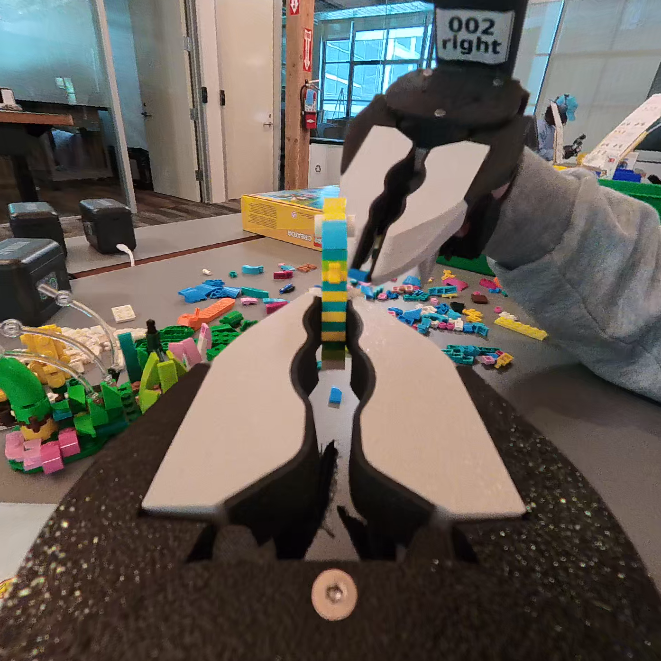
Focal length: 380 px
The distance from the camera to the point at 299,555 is 168 millimeters.
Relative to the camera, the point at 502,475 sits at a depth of 69 millimeters.
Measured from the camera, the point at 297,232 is 606 millimeters away.
